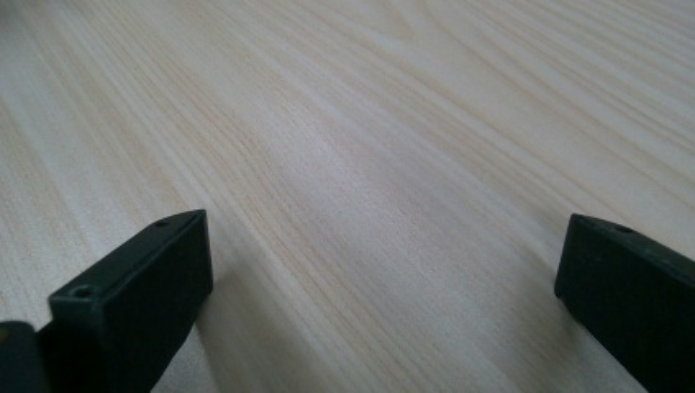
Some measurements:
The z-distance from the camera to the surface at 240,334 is 9.1 cm.
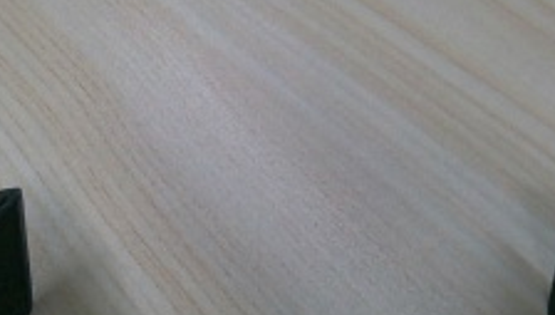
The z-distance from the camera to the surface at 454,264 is 10.2 cm.
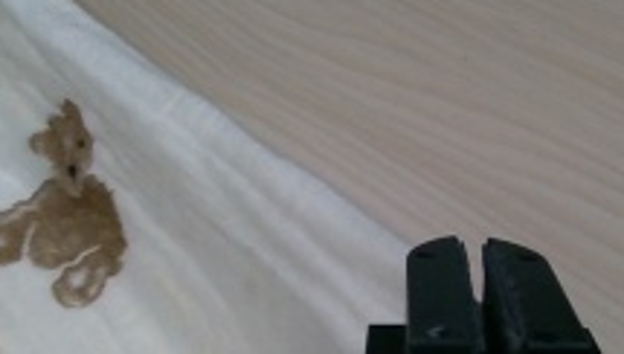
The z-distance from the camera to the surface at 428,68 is 27.9 cm.
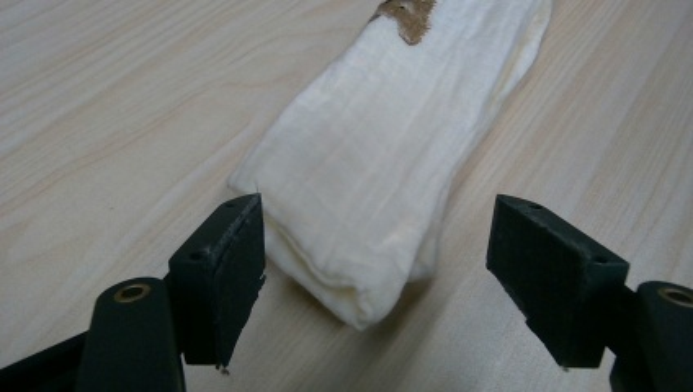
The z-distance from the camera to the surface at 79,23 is 17.0 cm.
